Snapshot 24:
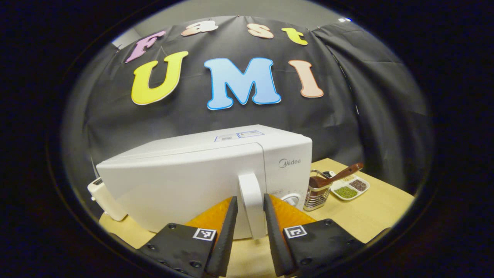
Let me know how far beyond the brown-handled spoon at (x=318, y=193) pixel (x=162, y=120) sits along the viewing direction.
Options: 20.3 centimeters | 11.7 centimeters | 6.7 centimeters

20.3 centimeters

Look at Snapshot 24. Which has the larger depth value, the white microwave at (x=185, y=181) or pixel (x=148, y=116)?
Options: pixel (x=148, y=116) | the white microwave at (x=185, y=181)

pixel (x=148, y=116)

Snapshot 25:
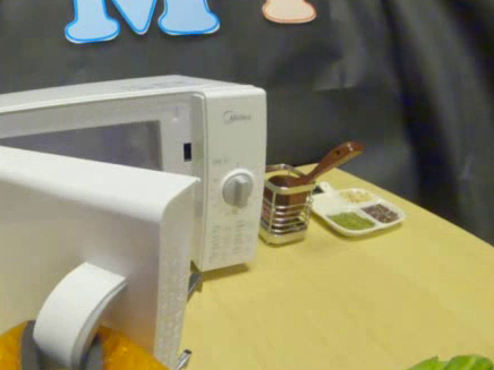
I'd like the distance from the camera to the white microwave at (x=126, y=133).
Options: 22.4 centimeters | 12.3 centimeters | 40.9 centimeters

40.9 centimeters

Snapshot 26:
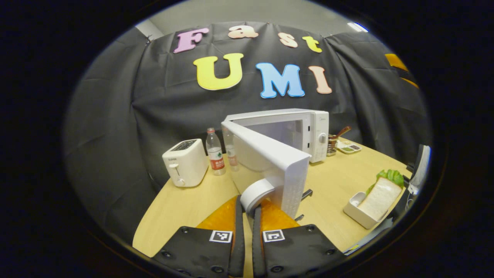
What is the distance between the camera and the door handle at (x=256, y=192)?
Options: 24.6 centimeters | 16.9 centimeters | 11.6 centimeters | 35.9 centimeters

11.6 centimeters

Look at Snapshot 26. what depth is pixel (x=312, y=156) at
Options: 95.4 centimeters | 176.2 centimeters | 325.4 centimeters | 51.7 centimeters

51.7 centimeters

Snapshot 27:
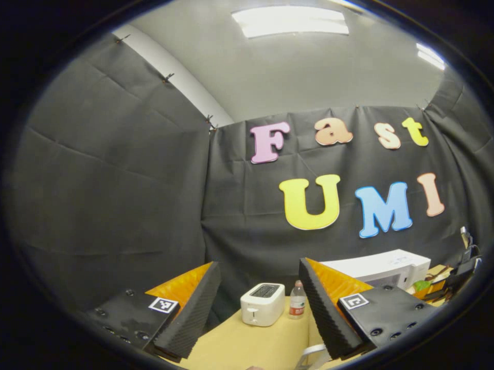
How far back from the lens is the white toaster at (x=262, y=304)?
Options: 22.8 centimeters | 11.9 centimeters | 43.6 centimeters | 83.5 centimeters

43.6 centimeters

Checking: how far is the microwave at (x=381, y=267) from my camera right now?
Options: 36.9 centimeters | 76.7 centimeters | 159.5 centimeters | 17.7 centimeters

36.9 centimeters

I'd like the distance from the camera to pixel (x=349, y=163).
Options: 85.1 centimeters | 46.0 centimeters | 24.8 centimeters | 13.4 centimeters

85.1 centimeters

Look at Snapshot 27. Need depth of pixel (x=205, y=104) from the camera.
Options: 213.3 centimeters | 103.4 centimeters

213.3 centimeters

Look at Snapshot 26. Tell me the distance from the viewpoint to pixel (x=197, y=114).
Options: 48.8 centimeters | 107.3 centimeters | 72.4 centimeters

72.4 centimeters

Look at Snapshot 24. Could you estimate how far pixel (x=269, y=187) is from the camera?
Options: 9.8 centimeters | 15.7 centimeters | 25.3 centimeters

15.7 centimeters

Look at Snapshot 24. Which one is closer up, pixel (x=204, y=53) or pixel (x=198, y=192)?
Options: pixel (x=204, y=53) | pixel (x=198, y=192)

pixel (x=198, y=192)

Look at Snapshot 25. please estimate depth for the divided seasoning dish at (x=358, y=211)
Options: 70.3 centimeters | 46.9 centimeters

70.3 centimeters

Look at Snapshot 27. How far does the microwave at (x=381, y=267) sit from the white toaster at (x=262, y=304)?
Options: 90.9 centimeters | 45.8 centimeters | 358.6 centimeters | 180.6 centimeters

45.8 centimeters

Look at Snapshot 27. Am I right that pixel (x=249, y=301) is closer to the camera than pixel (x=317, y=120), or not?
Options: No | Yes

Yes

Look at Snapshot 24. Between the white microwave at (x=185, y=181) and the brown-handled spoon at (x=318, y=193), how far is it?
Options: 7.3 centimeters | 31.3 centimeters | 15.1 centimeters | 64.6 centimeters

31.3 centimeters

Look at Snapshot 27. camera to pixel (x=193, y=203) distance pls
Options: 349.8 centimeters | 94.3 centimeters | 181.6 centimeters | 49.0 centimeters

94.3 centimeters

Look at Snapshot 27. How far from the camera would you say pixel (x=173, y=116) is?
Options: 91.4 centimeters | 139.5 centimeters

91.4 centimeters

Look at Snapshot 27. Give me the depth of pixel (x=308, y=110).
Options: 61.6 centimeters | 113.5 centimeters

113.5 centimeters

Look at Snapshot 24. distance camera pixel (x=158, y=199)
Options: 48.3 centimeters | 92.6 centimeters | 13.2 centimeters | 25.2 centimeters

13.2 centimeters

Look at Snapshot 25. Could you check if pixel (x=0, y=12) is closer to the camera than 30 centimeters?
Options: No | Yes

No

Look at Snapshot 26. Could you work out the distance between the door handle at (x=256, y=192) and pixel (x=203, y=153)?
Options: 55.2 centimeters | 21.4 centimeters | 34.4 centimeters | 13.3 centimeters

55.2 centimeters

